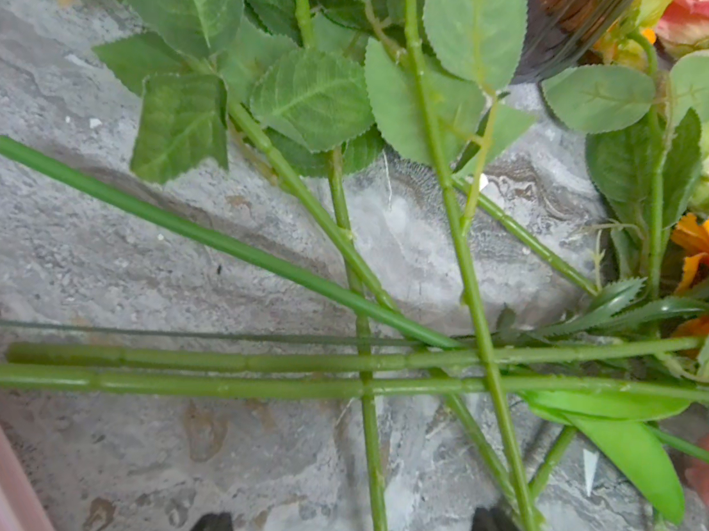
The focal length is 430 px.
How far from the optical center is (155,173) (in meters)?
0.10

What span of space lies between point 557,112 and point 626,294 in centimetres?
10.5

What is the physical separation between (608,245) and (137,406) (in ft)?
0.75

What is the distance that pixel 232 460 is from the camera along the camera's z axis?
13.3cm

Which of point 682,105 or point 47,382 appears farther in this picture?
point 682,105

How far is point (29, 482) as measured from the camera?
112mm

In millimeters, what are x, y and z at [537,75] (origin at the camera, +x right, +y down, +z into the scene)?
(93, -90, 224)

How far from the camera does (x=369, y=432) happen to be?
0.451 ft

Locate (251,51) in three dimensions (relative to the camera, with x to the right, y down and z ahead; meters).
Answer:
(-0.034, -0.066, 0.144)

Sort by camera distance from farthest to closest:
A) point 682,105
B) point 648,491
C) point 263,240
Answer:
point 682,105 → point 648,491 → point 263,240

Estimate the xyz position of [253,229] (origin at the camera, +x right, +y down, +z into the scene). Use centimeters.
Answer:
(-3.6, -1.1, 15.4)

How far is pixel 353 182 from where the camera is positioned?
0.575 ft

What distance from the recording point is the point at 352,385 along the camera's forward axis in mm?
135

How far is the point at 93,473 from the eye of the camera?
118mm

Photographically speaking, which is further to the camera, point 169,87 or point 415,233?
point 415,233

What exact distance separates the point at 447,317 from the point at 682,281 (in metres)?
0.12

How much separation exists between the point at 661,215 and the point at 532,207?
57 mm

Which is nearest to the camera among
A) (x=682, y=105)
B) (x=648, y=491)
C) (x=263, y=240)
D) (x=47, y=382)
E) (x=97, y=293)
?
(x=47, y=382)

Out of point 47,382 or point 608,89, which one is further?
point 608,89

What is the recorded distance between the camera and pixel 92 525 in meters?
0.12

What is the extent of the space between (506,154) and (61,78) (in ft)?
0.61

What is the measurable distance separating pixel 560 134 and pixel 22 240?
24.1 cm

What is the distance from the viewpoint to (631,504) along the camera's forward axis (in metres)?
0.19
